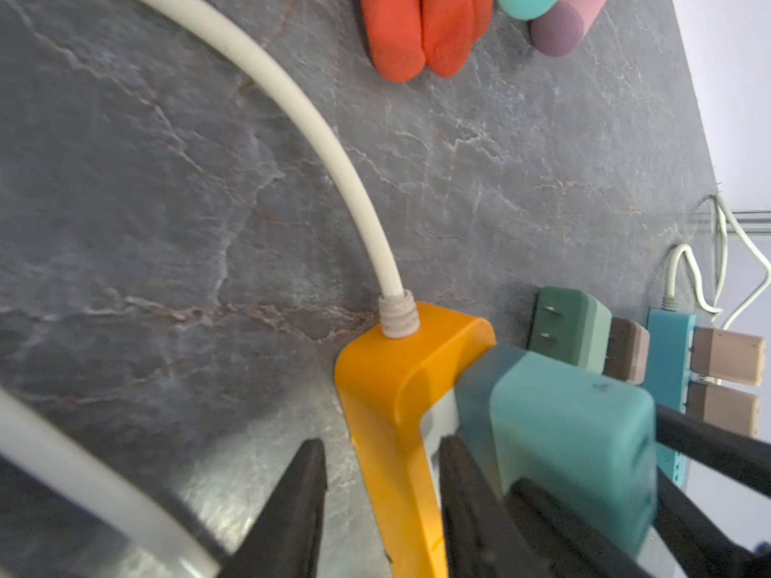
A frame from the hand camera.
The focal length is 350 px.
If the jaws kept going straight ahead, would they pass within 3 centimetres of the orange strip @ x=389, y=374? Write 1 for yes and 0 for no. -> 1
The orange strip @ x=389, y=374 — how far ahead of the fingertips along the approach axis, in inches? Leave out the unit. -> 0.7
